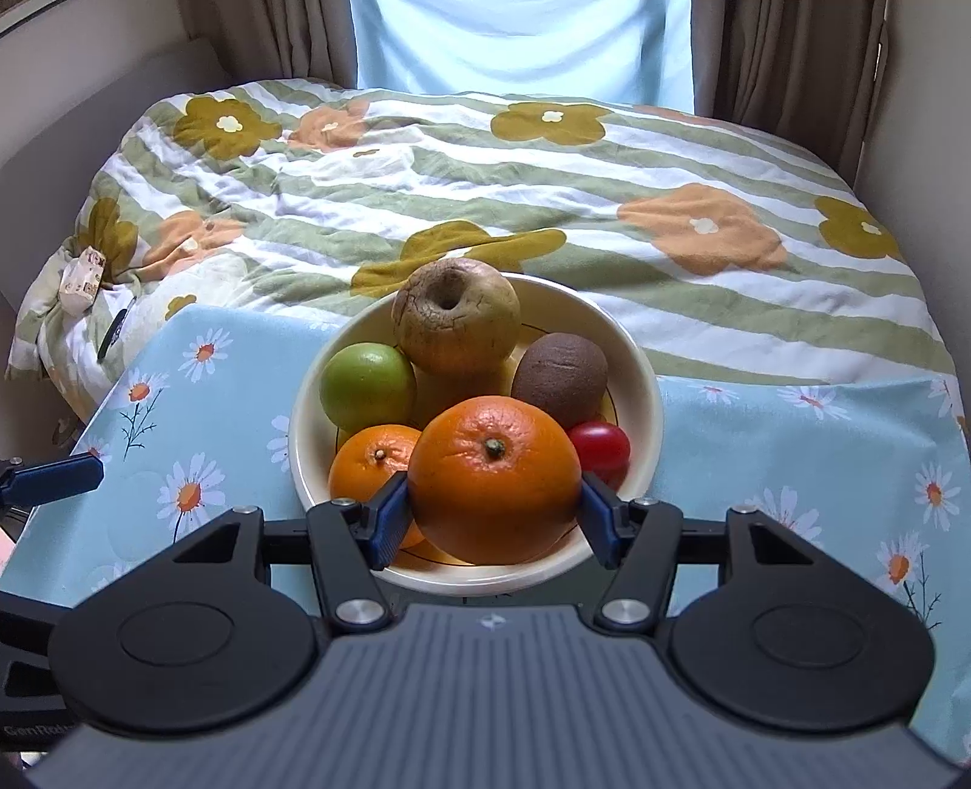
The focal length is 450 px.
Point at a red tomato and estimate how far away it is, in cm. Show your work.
Pixel: (601, 446)
Endpoints: (569, 430), (629, 466)
Size in the image = √((629 - 569)² + (466 - 430)²) = 70 px
Physical size ≈ 3.5 cm
Depth = focal length × physical size / size in the image = 450 × 3.5 / 70 = 22.5 cm
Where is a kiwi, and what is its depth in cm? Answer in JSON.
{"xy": [561, 377], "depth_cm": 23.2}
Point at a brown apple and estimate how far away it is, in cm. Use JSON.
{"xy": [456, 315], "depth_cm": 23.3}
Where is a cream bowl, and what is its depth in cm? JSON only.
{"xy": [637, 377], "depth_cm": 23.8}
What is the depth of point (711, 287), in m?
0.57
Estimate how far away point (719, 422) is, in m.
0.25
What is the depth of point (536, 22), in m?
1.08
